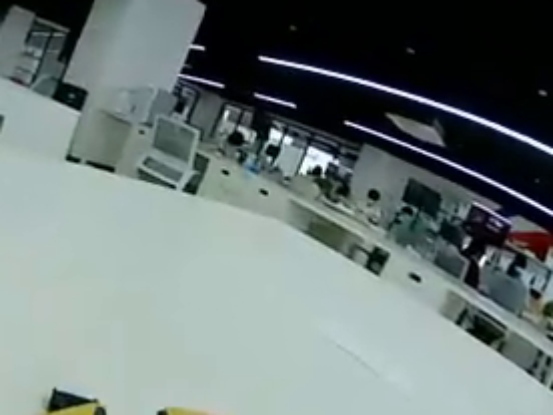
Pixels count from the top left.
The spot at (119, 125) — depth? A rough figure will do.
Looks like 4.3 meters.
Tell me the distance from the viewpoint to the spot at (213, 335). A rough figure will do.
That's 0.3 meters.
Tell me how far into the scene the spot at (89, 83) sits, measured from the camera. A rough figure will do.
Approximately 4.3 meters.
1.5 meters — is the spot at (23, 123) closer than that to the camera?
No.
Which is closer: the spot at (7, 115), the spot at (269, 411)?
the spot at (269, 411)
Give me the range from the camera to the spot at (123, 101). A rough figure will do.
4.4 meters, roughly.
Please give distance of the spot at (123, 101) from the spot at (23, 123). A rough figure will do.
It comes to 2.7 meters.
